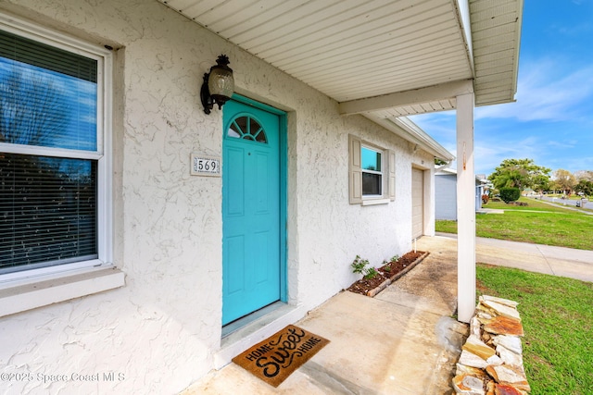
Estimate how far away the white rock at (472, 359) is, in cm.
224.4
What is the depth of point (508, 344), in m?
2.42
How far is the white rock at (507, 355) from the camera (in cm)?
220.3
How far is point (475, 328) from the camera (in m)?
2.91
